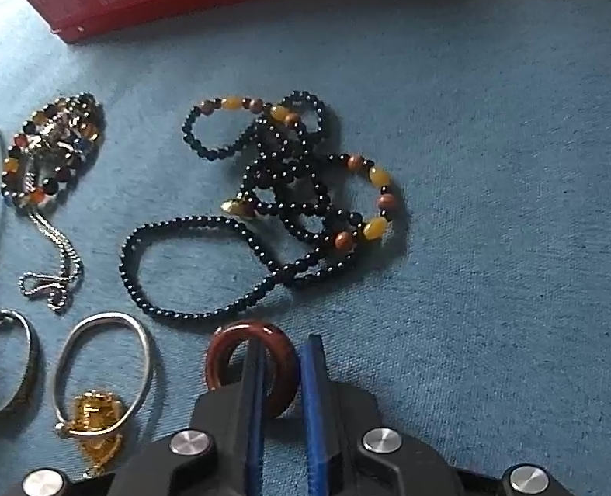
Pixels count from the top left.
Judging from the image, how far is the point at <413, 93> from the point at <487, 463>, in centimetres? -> They're about 12.0 centimetres apart.
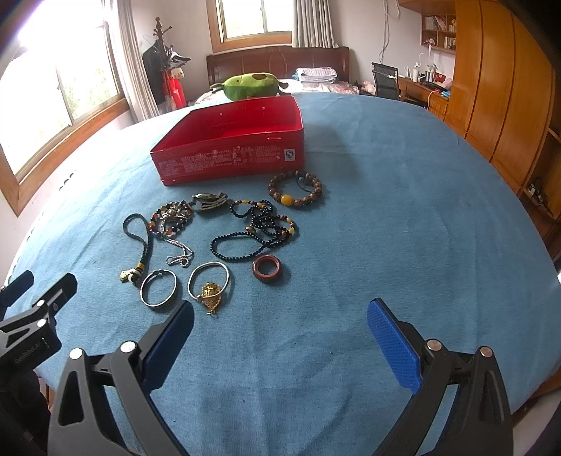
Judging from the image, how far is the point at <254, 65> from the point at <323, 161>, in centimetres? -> They're about 269.1 centimetres apart.
